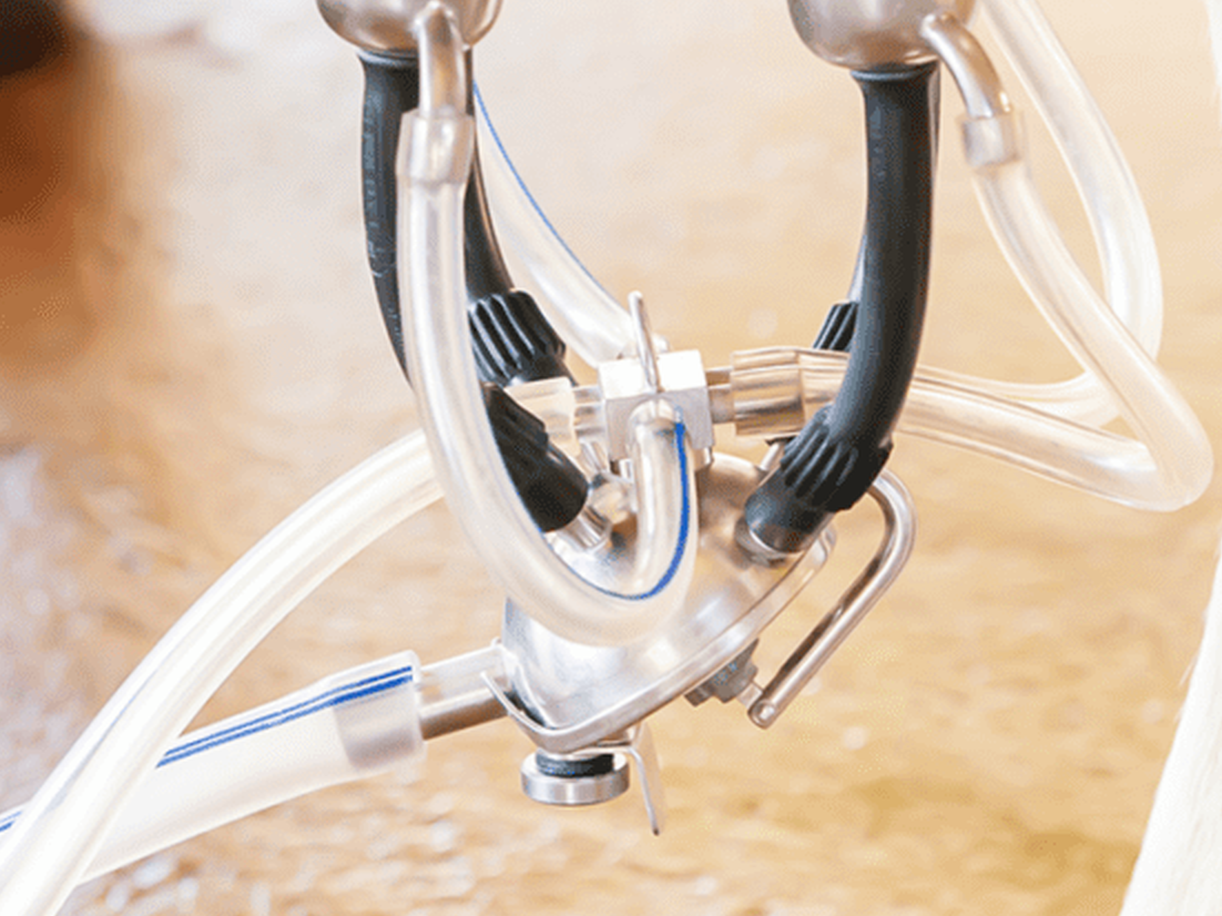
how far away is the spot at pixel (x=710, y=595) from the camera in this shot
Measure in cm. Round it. Maybe 91 cm.
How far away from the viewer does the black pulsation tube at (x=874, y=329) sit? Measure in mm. 879 mm from the camera.
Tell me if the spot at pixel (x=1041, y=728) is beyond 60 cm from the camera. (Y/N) Y.
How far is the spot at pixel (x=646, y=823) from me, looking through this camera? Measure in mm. It's 1231 mm away.
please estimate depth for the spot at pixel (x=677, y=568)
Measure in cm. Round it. The camera is 89 cm from the spot at pixel (x=677, y=568).
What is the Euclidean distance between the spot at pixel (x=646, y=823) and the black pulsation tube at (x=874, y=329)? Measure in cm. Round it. My estimate is 40 cm.
